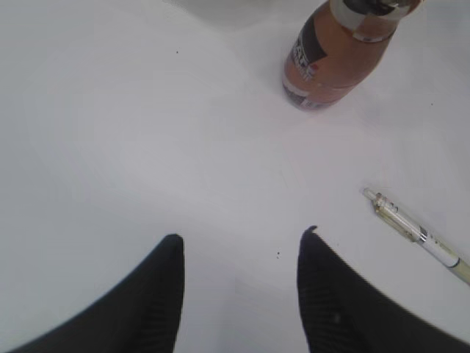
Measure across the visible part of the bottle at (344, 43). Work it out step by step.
True size ≈ 5.3 cm
Edge pixels: (309, 19), (376, 65)
Size in the image = sqrt((376 - 309)^2 + (65 - 19)^2) = 81 px
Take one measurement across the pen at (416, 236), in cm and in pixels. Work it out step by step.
True size ≈ 1.5 cm
Edge pixels: (412, 242), (424, 228)
Size in the image = sqrt((424 - 412)^2 + (242 - 228)^2) = 18 px
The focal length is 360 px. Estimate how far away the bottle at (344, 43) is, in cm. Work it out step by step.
Depth = focal length * true size / size in the image = 360 * 5.3 / 81 = 23.6 cm
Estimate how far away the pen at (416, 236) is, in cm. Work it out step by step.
Depth = focal length * true size / size in the image = 360 * 1.5 / 18 = 30.0 cm
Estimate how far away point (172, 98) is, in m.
0.304
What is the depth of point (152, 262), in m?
0.097
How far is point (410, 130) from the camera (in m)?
0.322
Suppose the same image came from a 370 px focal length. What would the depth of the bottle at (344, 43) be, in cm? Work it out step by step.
Depth = focal length * true size / size in the image = 370 * 5.3 / 81 = 24.2 cm
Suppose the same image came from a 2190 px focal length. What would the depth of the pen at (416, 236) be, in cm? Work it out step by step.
Depth = focal length * true size / size in the image = 2190 * 1.5 / 18 = 182.5 cm
